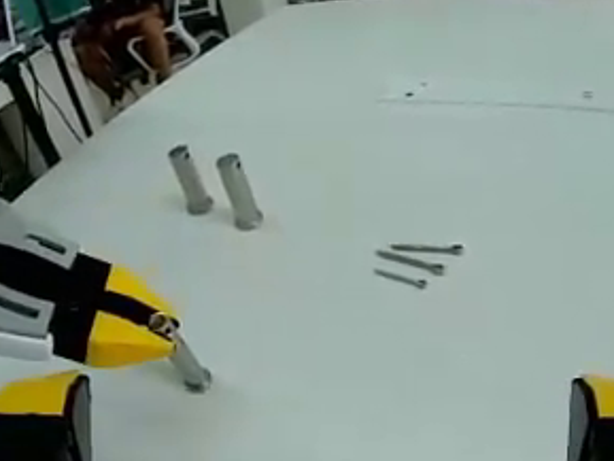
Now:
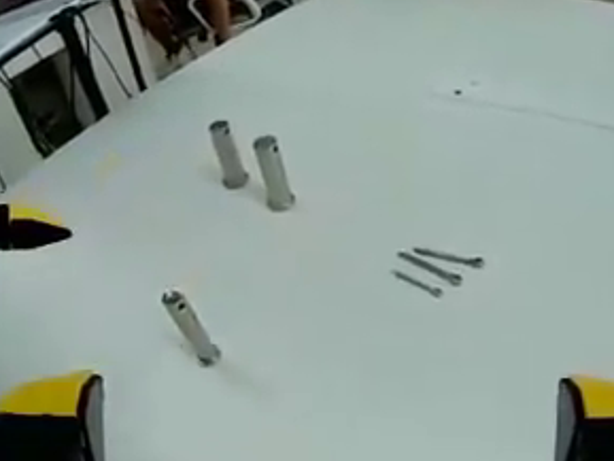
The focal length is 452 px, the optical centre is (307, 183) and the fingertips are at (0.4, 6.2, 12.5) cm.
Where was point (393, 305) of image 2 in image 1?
[377, 304]
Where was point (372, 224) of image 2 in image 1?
[344, 228]
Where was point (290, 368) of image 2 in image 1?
[284, 381]
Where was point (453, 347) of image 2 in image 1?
[445, 336]
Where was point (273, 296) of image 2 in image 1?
[255, 312]
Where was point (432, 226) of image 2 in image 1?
[402, 220]
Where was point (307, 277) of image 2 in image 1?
[287, 289]
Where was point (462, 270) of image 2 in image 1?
[443, 259]
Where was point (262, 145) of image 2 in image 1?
[225, 163]
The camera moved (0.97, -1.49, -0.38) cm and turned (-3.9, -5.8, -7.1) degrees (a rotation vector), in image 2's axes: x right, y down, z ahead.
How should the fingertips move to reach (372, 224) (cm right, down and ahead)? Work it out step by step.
Match in image 1: (344, 228)
Lens distortion: small
With the camera's turn undone = (344, 228) rotated by (3.9, 5.8, 7.1) degrees = (386, 205)
Parallax in y = 205 - 224 = -19 px
Pixels from centre = 205 - 183 = 22 px
Depth = (focal length * move down - pixels from centre * move ahead) / parallax = (452 * (-1.49) - 22 * (-0.38)) / (-19) = (-673.48 - (-8.36)) / (-19) = -665.12 / (-19) = 35.0 cm
Right of the camera = (x - centre x) * depth / focal length = (372 - 307) * 35.0 / 452 = 5.0 cm
Down from the camera = (y - centre y) * depth / focal length = (224 - 183) * 35.0 / 452 = 3.2 cm
Offset = (right, down, depth) - fingertips = (5.0, 3.2, 35.0) - (0.4, 6.2, 12.5) = (4.6, -3.0, 22.5) cm
Would closing now pinch that exact spot? no
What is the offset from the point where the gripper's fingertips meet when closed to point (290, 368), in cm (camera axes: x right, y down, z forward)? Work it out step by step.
Match in image 1: (284, 381)
Lens distortion: large, but it mostly cancels out here
With the camera's turn undone = (284, 381) rotated by (3.9, 5.8, 7.1) degrees = (308, 344)
Parallax in y = 344 - 368 = -24 px
Pixels from centre = 344 - 183 = 161 px
Depth = (focal length * move down - pixels from centre * move ahead) / parallax = (452 * (-1.49) - 161 * (-0.38)) / (-24) = (-673.48 - (-61.18)) / (-24) = -612.3 / (-24) = 25.5 cm
Right of the camera: about -1.0 cm
Down from the camera: about 11.1 cm
Offset = (right, down, depth) - fingertips = (-1.0, 11.1, 25.5) - (0.4, 6.2, 12.5) = (-1.4, 4.9, 13.0) cm
Would closing now pinch that exact spot? no
